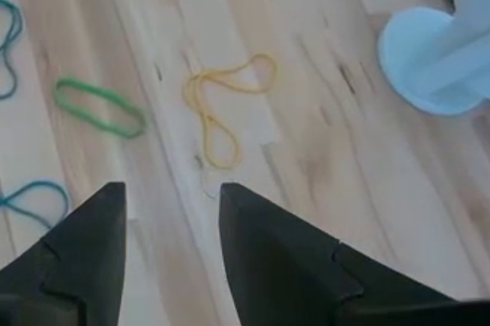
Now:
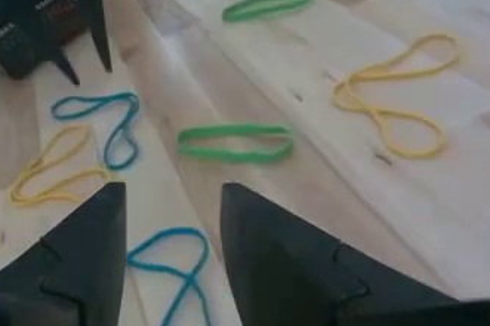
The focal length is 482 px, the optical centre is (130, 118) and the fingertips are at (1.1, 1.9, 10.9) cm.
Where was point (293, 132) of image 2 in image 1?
[148, 113]
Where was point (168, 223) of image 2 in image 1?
[39, 174]
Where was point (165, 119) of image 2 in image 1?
[44, 52]
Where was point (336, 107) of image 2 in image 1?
[183, 99]
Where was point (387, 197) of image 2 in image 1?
[191, 196]
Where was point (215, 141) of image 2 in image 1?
[87, 97]
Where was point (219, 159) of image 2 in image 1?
[87, 120]
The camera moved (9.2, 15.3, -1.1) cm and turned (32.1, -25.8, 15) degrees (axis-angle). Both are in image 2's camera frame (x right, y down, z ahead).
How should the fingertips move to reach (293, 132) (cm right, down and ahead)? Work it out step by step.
Match in image 1: (148, 113)
Lens distortion: small
Corrected for the turn = (148, 113) rotated by (-32.1, 25.8, -15) degrees = (458, 395)
Parallax in y = 395 - 132 = 263 px
Pixels from centre = 395 - 118 = 277 px
Depth = (focal length × move down - pixels from centre × move ahead) / parallax = (482 × 15.3 - 277 × (-1.1)) / 263 = (7374.6 - (-304.7)) / 263 = 7679.3 / 263 = 29.2 cm
Right of the camera = (x - centre x) × depth / focal length = (293 - 130) × 29.2 / 482 = 9.9 cm
Down from the camera = (y - centre y) × depth / focal length = (132 - 118) × 29.2 / 482 = 0.8 cm
Offset = (right, down, depth) - fingertips = (9.9, 0.8, 29.2) - (1.1, 1.9, 10.9) = (8.8, -1.1, 18.3) cm
Between the fingers? no
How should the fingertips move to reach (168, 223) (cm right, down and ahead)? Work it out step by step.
Match in image 1: (39, 174)
Lens distortion: small
Corrected for the turn = (39, 174) rotated by (-32.1, 25.8, -15) degrees = (339, 511)
Parallax in y = 511 - 223 = 288 px
Pixels from centre = 511 - 118 = 393 px
Depth = (focal length × move down - pixels from centre × move ahead) / parallax = (482 × 15.3 - 393 × (-1.1)) / 288 = (7374.6 - (-432.3)) / 288 = 7806.9 / 288 = 27.1 cm
Right of the camera = (x - centre x) × depth / focal length = (168 - 130) × 27.1 / 482 = 2.1 cm
Down from the camera = (y - centre y) × depth / focal length = (223 - 118) × 27.1 / 482 = 5.9 cm
Offset = (right, down, depth) - fingertips = (2.1, 5.9, 27.1) - (1.1, 1.9, 10.9) = (1.0, 4.0, 16.2) cm
Between the fingers? no
